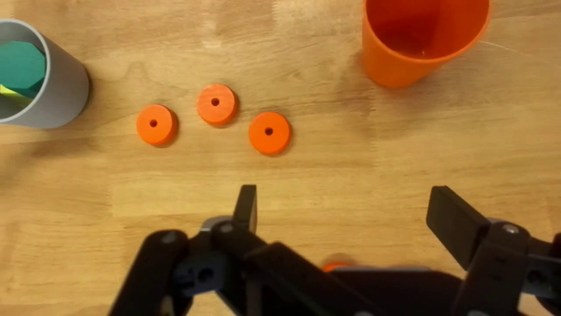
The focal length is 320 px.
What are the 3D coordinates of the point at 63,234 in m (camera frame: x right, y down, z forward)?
(-0.205, 0.070, 0.303)

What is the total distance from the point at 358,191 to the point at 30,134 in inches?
12.53

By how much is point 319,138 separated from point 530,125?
17.4 cm

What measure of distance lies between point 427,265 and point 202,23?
29.5 centimetres

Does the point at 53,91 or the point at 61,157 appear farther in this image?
the point at 61,157

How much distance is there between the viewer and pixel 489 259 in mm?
92

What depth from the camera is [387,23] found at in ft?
0.89

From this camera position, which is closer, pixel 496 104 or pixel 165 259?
pixel 165 259

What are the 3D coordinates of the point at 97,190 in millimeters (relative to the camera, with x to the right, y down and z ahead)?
(-174, 29, 303)

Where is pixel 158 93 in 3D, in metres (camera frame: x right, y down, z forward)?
(-0.117, -0.063, 0.305)

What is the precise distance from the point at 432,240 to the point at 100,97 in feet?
1.08

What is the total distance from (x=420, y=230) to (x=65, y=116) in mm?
332

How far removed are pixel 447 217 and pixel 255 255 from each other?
9.5 centimetres

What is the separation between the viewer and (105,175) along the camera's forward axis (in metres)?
0.30

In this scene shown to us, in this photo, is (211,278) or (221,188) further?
(221,188)

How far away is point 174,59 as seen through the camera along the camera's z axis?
30.6 cm

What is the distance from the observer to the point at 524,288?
115 mm

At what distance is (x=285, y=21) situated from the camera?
0.977 feet

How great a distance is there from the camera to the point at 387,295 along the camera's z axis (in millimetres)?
86

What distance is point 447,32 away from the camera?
0.24m

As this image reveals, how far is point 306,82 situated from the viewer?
0.952 ft

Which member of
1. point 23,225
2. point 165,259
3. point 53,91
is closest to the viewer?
point 165,259

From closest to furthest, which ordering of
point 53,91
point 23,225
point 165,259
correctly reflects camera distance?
1. point 165,259
2. point 53,91
3. point 23,225
